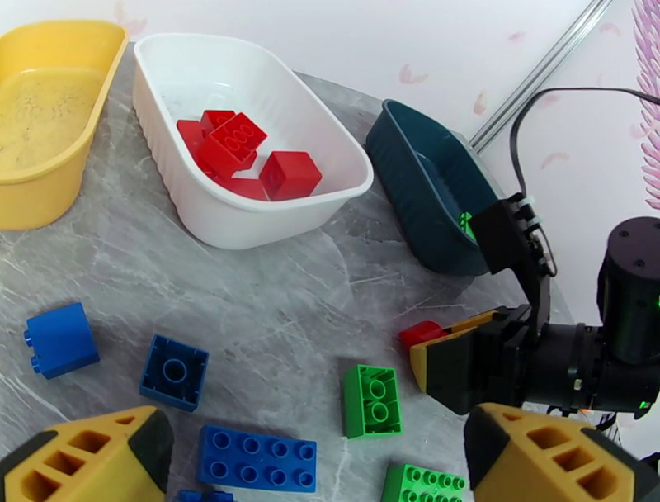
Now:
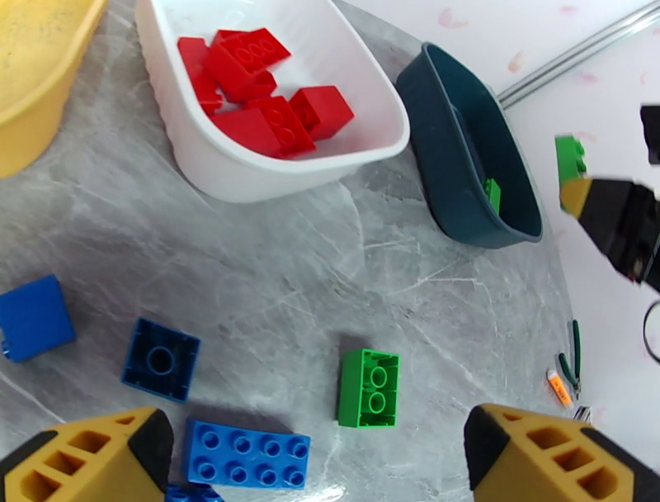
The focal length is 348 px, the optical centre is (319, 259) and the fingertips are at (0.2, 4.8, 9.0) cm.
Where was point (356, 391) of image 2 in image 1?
[358, 401]
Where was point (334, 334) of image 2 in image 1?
[331, 357]
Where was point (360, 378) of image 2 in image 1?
[359, 390]
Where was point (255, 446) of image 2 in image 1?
[263, 446]
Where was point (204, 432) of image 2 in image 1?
[214, 433]
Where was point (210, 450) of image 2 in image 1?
[221, 450]
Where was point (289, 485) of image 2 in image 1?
[299, 486]
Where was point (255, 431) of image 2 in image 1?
[262, 435]
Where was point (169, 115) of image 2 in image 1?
[171, 181]
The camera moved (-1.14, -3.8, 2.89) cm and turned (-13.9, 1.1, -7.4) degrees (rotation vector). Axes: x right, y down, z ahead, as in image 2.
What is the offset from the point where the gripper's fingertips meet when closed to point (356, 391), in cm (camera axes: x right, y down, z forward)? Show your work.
Same point in image 1: (358, 401)
Lens distortion: small
Corrected for the turn = (358, 401) rotated by (13.9, -1.1, 7.4) degrees = (337, 313)
Parallax in y = 313 - 391 = -78 px
Pixels from centre = 313 - 259 = 54 px
Depth = (focal length · move down - pixels from centre · move ahead) / parallax = (348 · (-3.8) - 54 · 2.89) / (-78) = (-1322.4 - 156.06) / (-78) = -1478.46 / (-78) = 19.0 cm
Right of the camera ≈ 2.1 cm
Down from the camera ≈ 7.6 cm
Offset = (right, down, depth) - fingertips = (2.1, 7.6, 19.0) - (0.2, 4.8, 9.0) = (1.9, 2.8, 10.0) cm
Would the fingertips close on that exact spot? no
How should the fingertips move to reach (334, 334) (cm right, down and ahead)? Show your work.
Same point in image 1: (331, 357)
Lens distortion: small
Corrected for the turn = (331, 357) rotated by (13.9, -1.1, 7.4) degrees = (317, 271)
Parallax in y = 271 - 334 = -63 px
Pixels from centre = 271 - 259 = 12 px
Depth = (focal length · move down - pixels from centre · move ahead) / parallax = (348 · (-3.8) - 12 · 2.89) / (-63) = (-1322.4 - 34.68) / (-63) = -1357.08 / (-63) = 21.5 cm
Right of the camera = (x - centre x) · depth / focal length = (334 - 319) · 21.5 / 348 = 0.9 cm
Down from the camera = (y - centre y) · depth / focal length = (334 - 259) · 21.5 / 348 = 4.6 cm
Offset = (right, down, depth) - fingertips = (0.9, 4.6, 21.5) - (0.2, 4.8, 9.0) = (0.7, -0.2, 12.5) cm
Would the fingertips close on that exact spot? no
